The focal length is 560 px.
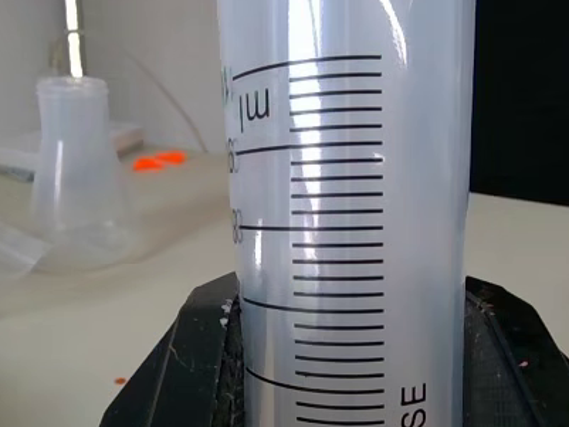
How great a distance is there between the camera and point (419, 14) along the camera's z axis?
0.240 ft

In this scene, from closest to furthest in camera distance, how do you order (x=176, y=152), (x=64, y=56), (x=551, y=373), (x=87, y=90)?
(x=551, y=373) < (x=87, y=90) < (x=176, y=152) < (x=64, y=56)

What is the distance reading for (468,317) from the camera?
8.1 cm

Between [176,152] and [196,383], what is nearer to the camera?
[196,383]

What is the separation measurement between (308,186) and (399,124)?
0.047ft

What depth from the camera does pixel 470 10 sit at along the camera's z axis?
7.7 centimetres

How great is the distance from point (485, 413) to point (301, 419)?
0.081 ft

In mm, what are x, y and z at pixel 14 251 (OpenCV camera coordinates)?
(-182, 26, 378)

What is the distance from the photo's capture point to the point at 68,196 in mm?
402

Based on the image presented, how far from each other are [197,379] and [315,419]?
19 millimetres

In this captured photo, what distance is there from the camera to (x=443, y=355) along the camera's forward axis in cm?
7.7

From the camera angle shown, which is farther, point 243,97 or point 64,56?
point 64,56

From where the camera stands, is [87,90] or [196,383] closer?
[196,383]

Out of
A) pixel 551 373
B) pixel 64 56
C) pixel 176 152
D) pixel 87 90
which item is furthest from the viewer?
pixel 64 56

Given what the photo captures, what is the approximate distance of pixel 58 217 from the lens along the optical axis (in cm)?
40.3

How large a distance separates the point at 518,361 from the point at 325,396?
25 millimetres

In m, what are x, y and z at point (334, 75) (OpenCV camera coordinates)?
(0.006, -0.018, 0.073)

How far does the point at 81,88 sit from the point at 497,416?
0.39 meters

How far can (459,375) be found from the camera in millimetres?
80

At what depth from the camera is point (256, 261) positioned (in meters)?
0.08

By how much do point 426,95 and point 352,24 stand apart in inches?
0.52

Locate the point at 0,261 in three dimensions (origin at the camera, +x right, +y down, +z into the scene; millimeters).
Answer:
(-187, 32, 368)

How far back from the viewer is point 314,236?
7.4 centimetres
